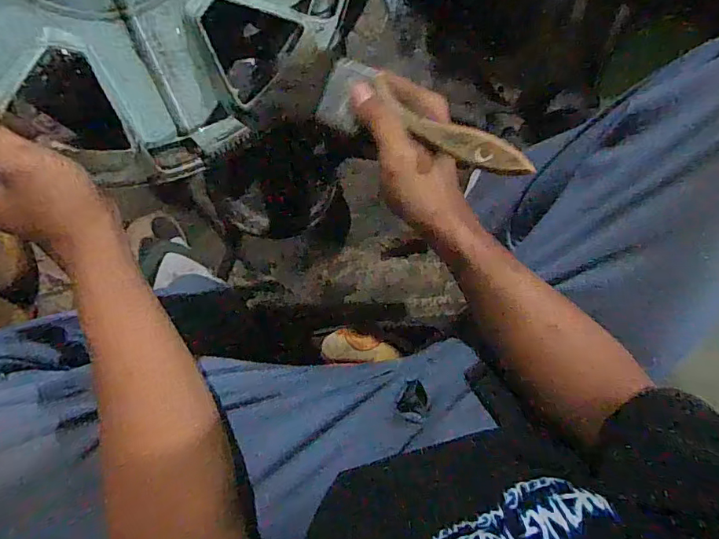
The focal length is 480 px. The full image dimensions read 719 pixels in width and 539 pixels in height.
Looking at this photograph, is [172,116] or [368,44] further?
[368,44]

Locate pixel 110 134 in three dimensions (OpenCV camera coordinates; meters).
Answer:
(-0.173, -0.094, 0.342)

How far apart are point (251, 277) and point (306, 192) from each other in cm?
17.0

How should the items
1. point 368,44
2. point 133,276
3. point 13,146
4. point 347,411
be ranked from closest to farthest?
point 13,146, point 133,276, point 347,411, point 368,44

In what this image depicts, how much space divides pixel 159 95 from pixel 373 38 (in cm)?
53.0

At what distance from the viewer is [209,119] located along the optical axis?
37.2 centimetres

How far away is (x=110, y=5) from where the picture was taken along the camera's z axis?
1.047ft

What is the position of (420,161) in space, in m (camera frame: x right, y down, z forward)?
(0.042, -0.074, 0.325)

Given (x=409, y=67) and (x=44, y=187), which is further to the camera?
(x=409, y=67)

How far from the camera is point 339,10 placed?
37.3 cm

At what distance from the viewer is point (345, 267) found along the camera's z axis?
824mm

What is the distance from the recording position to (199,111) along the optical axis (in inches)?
14.48

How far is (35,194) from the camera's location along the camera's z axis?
29.8 cm

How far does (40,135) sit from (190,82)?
10.4 cm

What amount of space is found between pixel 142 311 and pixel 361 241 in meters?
0.50

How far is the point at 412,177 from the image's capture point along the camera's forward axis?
1.067 feet

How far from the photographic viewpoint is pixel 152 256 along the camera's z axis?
756 millimetres

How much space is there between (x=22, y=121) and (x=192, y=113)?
0.10 metres

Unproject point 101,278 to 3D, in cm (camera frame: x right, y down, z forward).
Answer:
(-17.3, 0.6, 33.1)

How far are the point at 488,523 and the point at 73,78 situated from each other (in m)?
0.41

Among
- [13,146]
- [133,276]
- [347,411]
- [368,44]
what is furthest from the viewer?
[368,44]

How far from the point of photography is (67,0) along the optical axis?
0.31 meters
